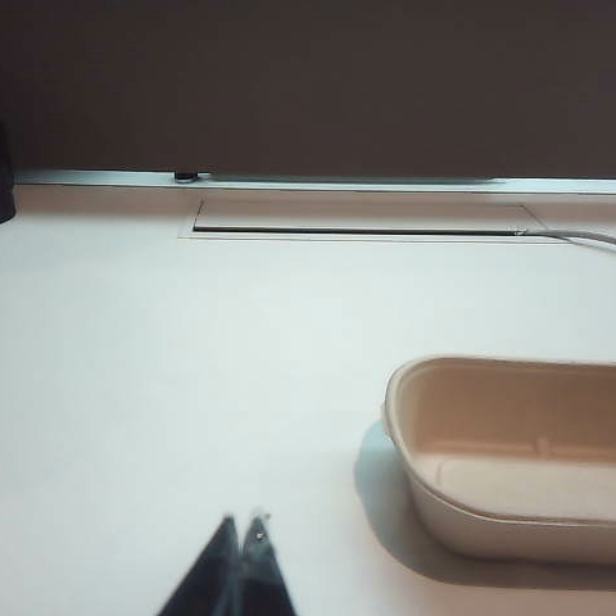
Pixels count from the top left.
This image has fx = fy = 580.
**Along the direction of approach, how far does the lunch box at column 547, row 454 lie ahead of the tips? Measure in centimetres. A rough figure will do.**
Approx. 18 cm.

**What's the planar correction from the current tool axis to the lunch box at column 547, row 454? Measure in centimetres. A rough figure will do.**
The gripper should go 15 cm right and 15 cm down.

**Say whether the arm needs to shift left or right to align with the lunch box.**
Looks like right.

